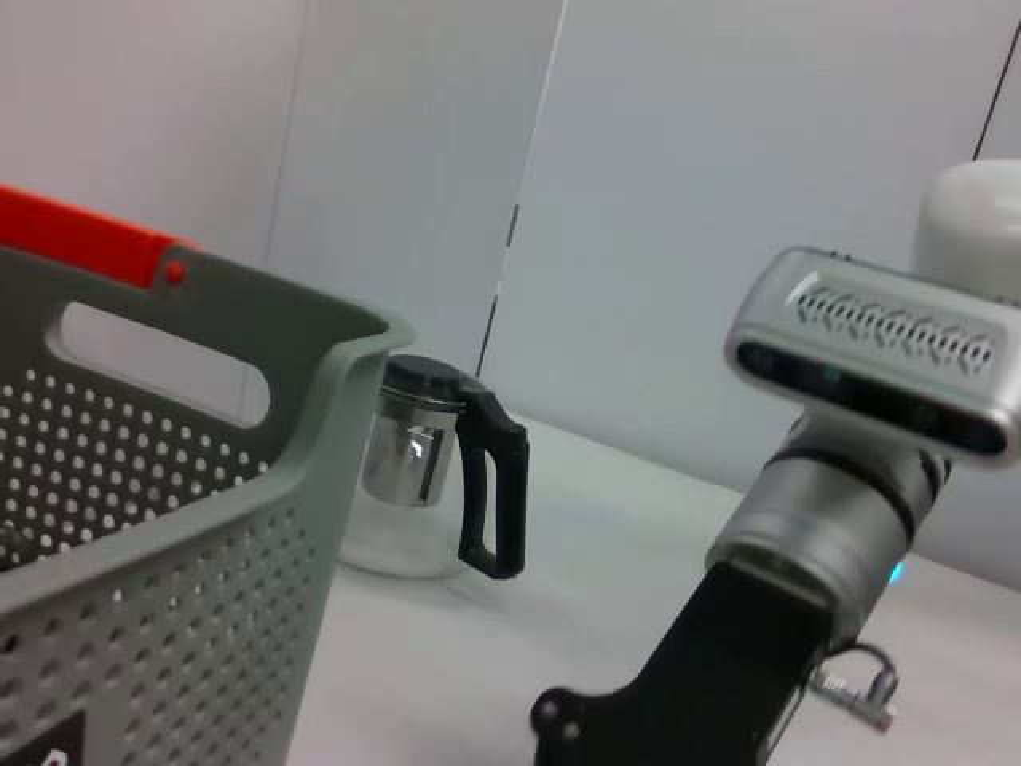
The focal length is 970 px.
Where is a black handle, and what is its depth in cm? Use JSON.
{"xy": [487, 430], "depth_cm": 54.9}
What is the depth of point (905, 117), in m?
0.83
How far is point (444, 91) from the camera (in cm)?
79.3
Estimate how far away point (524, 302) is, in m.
0.99
